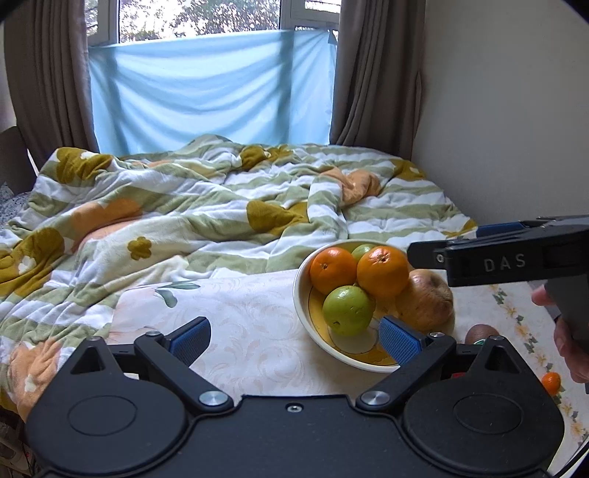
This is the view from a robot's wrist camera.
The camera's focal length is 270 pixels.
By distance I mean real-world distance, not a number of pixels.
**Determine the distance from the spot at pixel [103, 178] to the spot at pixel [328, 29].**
49.4in

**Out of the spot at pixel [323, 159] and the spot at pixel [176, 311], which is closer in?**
The spot at pixel [176, 311]

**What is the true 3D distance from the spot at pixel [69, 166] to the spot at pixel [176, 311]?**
33.1in

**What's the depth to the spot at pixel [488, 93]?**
27.9in

